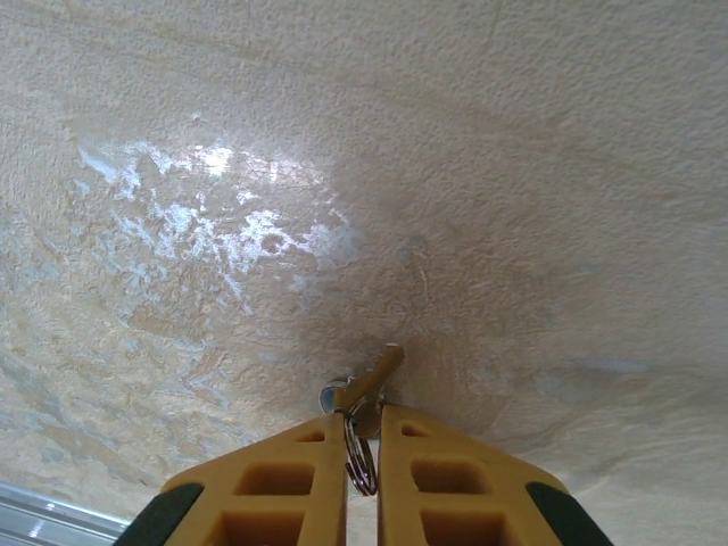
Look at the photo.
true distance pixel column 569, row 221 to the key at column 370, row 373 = 4.4 centimetres.
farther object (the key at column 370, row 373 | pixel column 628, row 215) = The key at column 370, row 373.
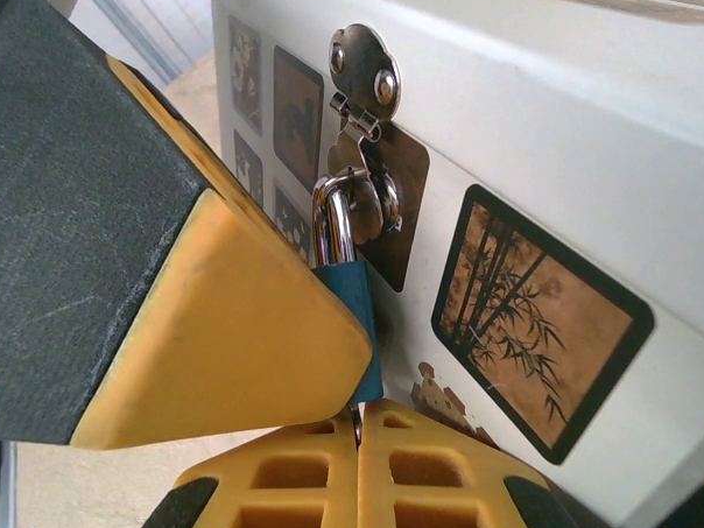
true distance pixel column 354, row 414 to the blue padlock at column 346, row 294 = 2.3 centimetres.
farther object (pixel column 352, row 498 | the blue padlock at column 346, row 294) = The blue padlock at column 346, row 294.
